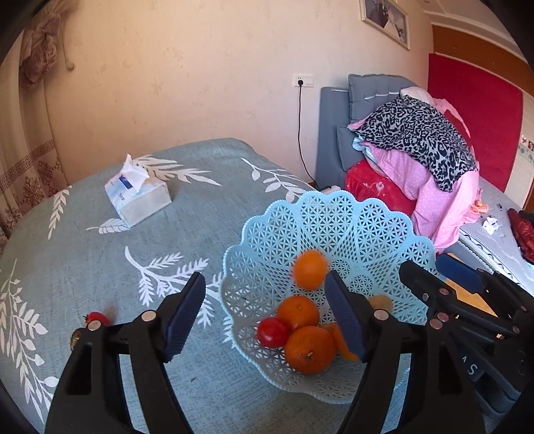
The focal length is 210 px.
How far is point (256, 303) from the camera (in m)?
0.180
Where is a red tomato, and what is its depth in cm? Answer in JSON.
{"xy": [272, 332], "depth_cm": 13.8}
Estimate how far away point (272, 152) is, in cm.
135.3
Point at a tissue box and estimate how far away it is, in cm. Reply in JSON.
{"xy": [137, 197], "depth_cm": 27.3}
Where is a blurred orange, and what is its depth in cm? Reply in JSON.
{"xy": [310, 269], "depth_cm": 18.9}
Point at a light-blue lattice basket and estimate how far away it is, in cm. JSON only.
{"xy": [367, 227], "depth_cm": 22.7}
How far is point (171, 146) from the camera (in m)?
0.982
